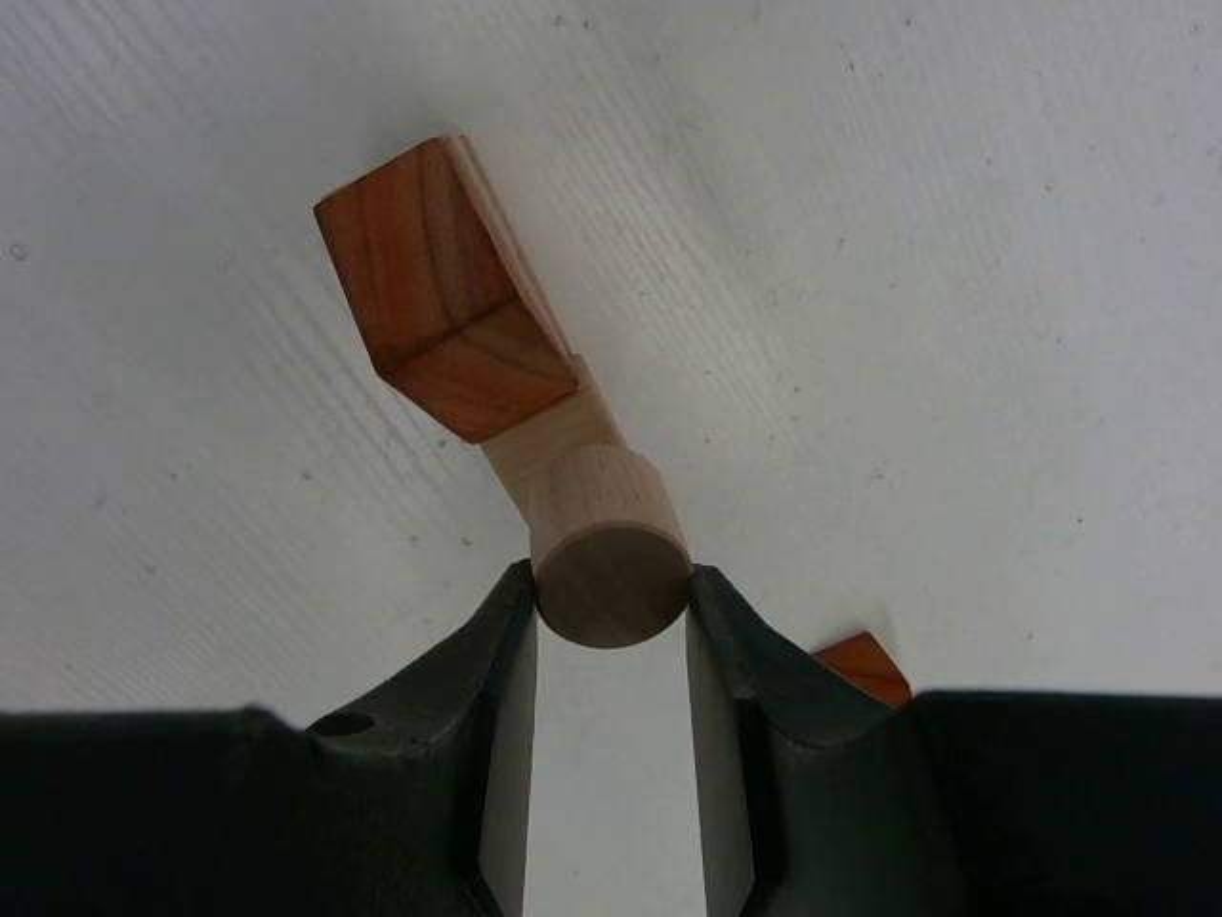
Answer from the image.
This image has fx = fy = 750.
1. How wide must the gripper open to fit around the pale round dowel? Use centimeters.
roughly 2.6 cm
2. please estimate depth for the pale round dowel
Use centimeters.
roughly 13.2 cm
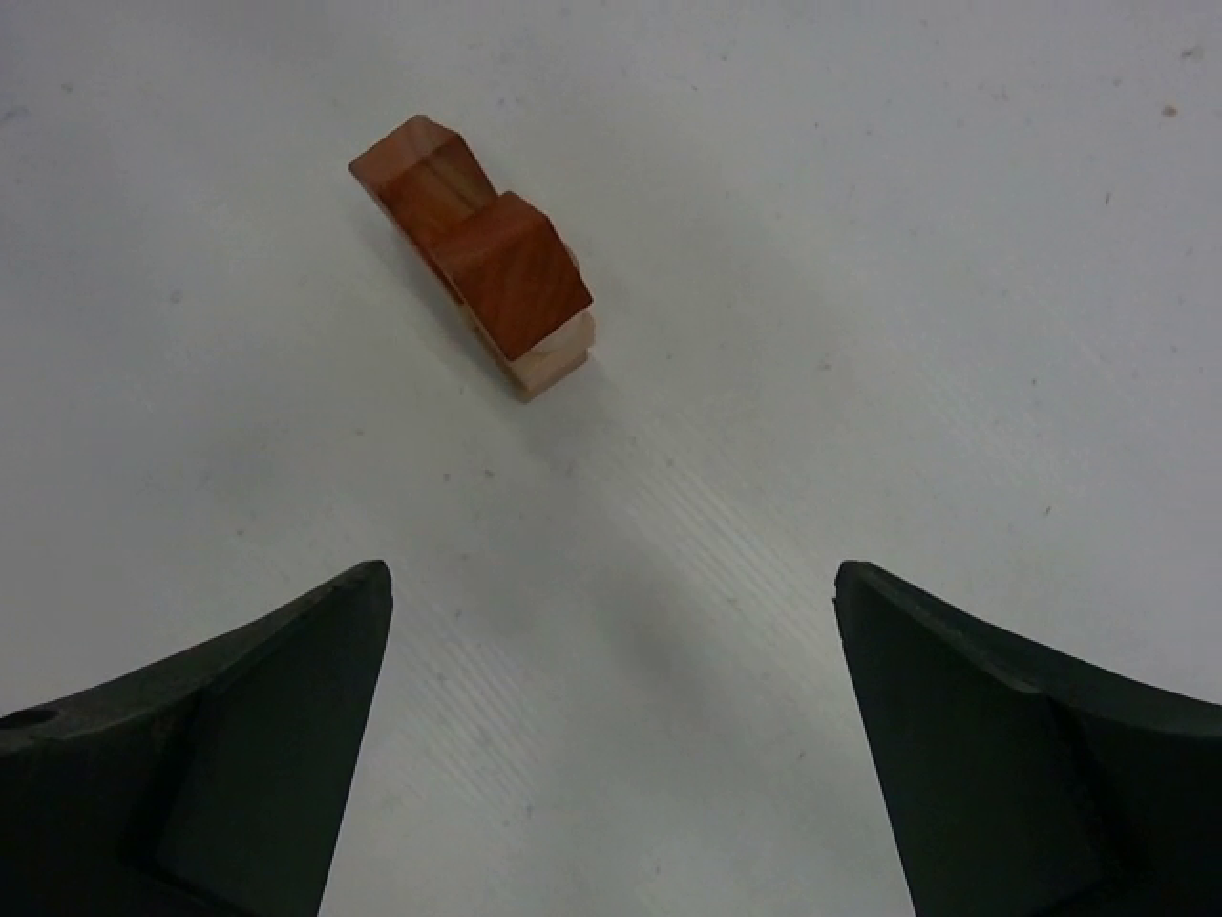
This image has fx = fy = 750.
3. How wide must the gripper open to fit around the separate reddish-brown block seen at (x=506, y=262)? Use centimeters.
roughly 2.9 cm
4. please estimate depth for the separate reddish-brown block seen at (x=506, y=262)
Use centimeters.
roughly 19.2 cm
